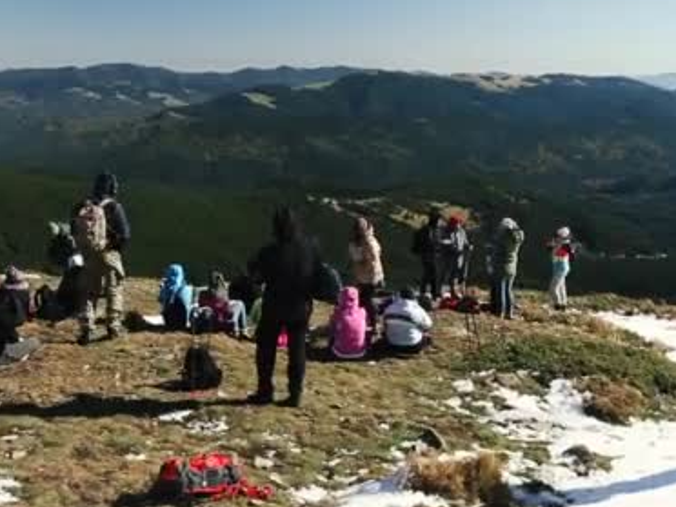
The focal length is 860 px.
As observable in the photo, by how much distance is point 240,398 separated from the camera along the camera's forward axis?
13578mm

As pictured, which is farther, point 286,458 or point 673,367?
point 673,367

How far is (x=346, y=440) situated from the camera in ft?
40.1

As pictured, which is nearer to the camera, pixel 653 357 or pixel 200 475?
pixel 200 475

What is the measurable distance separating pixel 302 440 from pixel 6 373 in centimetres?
563

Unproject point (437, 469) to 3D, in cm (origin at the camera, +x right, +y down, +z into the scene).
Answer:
(121, 265, 1056)

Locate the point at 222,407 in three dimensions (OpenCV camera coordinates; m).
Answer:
(-1.76, 2.36, 13.04)

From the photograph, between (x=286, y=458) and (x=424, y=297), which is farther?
(x=424, y=297)

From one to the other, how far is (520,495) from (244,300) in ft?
31.4

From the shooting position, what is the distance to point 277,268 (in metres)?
12.5

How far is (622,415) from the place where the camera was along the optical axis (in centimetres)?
1486

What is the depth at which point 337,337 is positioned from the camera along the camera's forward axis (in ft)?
55.2

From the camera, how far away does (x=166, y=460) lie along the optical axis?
417 inches

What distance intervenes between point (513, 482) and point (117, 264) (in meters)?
8.18

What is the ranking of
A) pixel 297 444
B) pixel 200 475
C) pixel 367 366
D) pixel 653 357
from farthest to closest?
pixel 653 357 > pixel 367 366 > pixel 297 444 > pixel 200 475

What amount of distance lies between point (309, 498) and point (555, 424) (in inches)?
223

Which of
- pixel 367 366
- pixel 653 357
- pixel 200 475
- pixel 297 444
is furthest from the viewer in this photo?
pixel 653 357

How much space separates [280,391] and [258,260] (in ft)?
9.42

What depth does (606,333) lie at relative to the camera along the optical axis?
74.6 feet

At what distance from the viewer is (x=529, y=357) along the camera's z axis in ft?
57.6

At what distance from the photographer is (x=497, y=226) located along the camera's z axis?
22487mm

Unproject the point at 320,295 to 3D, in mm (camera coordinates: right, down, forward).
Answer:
(-257, 615, 12609)

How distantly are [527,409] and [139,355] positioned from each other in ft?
23.2
